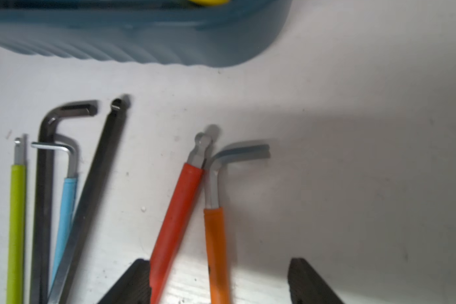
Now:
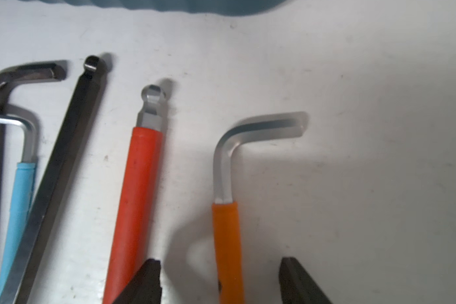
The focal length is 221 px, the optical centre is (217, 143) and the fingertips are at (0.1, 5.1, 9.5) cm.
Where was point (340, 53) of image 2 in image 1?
[300, 95]
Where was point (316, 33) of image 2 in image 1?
[282, 80]
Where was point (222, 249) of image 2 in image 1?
[212, 242]
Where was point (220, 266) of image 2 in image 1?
[210, 254]
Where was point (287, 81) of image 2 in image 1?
[261, 114]
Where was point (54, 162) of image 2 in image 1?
[91, 178]
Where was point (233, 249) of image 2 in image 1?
[221, 242]
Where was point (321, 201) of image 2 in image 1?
[286, 206]
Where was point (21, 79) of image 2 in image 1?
[65, 116]
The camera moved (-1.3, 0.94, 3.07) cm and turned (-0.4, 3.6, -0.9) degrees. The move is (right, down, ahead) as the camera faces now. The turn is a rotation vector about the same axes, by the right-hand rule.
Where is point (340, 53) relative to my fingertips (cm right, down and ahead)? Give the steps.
In image 1: (300, 95)
Lens distortion: small
With the camera's turn undone = (300, 95) rotated by (0.4, -3.6, 0.9) degrees = (285, 96)
Parallax in x = 285 - 340 = -55 px
Pixels from centre = 285 - 217 = 68 px
Depth = (focal length × move right - pixels from centre × move ahead) / parallax = (221 × (-1.3) - 68 × 3.07) / (-55) = (-287.3 - 208.76) / (-55) = -496.06 / (-55) = 9.0 cm
Right of the camera ≈ 5.0 cm
Down from the camera ≈ -3.4 cm
Offset = (right, down, depth) - fingertips = (5.0, -3.4, 9.0) - (0.1, 5.1, 9.5) = (4.9, -8.5, -0.5) cm
Would the fingertips close on that exact spot? no
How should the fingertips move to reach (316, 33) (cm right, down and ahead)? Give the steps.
In image 1: (282, 80)
Lens distortion: small
With the camera's turn undone = (282, 80) rotated by (0.4, -3.6, 0.9) degrees = (268, 80)
Parallax in x = 268 - 316 = -48 px
Pixels from centre = 268 - 217 = 51 px
Depth = (focal length × move right - pixels from centre × move ahead) / parallax = (221 × (-1.3) - 51 × 3.07) / (-48) = (-287.3 - 156.57) / (-48) = -443.87 / (-48) = 9.2 cm
Right of the camera ≈ 4.2 cm
Down from the camera ≈ -4.3 cm
Offset = (right, down, depth) - fingertips = (4.2, -4.3, 9.2) - (0.1, 5.1, 9.5) = (4.1, -9.4, -0.3) cm
Would the fingertips close on that exact spot? no
